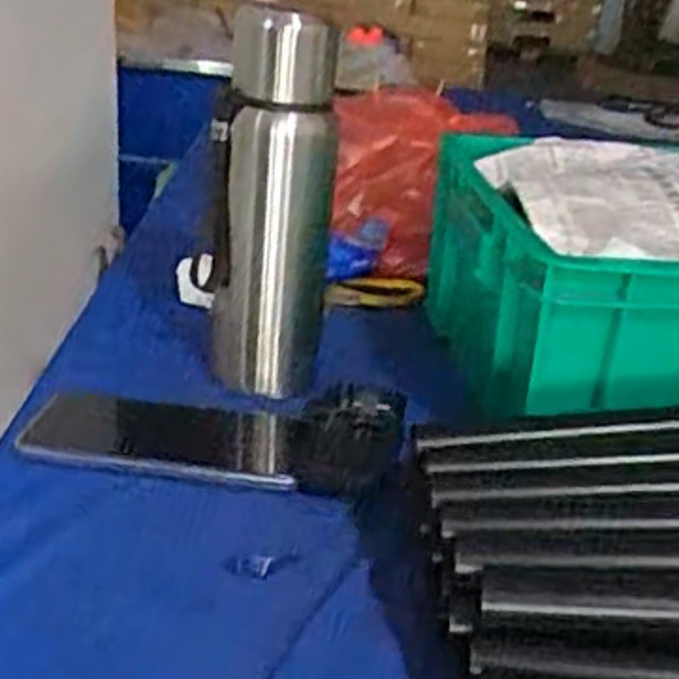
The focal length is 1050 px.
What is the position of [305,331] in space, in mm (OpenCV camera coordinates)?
(-23, -5, 731)

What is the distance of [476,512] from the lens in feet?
1.550

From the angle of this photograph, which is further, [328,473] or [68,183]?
[68,183]

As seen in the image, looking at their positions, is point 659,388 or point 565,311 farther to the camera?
point 659,388

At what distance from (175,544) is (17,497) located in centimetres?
9.0

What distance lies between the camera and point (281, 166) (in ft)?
2.118

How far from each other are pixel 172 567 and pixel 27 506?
89 mm

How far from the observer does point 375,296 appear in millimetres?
865

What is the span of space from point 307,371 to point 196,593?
0.820 ft

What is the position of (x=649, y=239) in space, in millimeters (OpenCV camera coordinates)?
(182, -59, 605)

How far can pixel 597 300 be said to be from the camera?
56.1 centimetres

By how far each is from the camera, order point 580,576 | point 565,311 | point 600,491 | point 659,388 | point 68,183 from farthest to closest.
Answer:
point 68,183
point 659,388
point 565,311
point 600,491
point 580,576

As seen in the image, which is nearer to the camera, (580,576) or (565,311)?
(580,576)

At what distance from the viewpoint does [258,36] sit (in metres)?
0.606

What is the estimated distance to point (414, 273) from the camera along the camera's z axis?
2.890 ft

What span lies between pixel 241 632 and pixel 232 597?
2.7 cm

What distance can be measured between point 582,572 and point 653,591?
0.030m

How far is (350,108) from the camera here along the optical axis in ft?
3.181

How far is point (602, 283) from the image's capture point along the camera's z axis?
55.9 centimetres

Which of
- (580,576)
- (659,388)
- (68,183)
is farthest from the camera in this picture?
(68,183)

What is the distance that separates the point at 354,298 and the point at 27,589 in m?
0.428

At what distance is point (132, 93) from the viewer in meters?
1.830

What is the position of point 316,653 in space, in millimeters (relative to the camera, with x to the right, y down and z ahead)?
(-10, 140, 464)
